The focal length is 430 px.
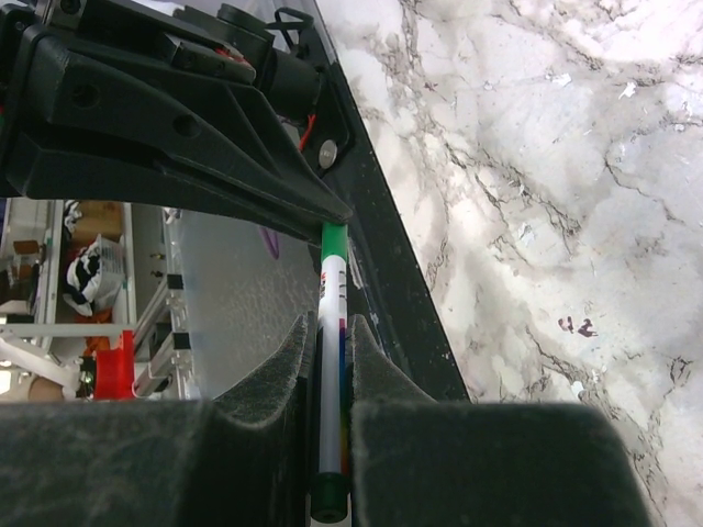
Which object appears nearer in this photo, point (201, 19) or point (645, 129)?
point (645, 129)

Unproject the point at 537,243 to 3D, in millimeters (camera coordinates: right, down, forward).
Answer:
(113, -15, 266)

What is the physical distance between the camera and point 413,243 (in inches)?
13.68

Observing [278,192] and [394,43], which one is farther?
[394,43]

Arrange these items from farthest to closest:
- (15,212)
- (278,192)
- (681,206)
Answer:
(15,212) → (681,206) → (278,192)

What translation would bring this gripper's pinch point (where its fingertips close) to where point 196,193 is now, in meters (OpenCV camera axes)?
(-0.057, -0.048, 0.020)

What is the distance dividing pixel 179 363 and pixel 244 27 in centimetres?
55.2

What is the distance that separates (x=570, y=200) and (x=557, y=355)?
0.299 ft

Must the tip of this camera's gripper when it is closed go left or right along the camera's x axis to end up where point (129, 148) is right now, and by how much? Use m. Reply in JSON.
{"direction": "left", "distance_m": 0.076}

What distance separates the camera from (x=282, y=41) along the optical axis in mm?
523

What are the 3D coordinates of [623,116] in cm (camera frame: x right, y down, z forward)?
(14.7, -8.2, 23.3)

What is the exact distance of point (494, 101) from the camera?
298 millimetres

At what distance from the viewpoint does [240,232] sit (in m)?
0.608

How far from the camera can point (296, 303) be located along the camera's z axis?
0.476m

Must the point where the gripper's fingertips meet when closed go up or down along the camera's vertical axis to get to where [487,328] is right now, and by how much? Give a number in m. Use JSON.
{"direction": "down", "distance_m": 0.022}

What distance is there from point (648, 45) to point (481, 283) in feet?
0.532

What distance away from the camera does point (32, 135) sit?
132mm

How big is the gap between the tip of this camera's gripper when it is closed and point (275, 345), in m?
0.376

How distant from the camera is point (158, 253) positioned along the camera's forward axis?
2.358 metres

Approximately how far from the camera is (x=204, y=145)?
0.159 m

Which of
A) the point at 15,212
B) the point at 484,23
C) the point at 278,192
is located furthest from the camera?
the point at 15,212

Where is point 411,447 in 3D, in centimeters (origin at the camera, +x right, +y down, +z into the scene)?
(0.4, 1.4, 3.3)

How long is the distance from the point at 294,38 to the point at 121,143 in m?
0.422

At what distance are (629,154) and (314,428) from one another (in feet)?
0.739

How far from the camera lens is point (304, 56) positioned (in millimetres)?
489

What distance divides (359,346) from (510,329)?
191mm

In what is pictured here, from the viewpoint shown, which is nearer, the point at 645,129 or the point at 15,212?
the point at 645,129
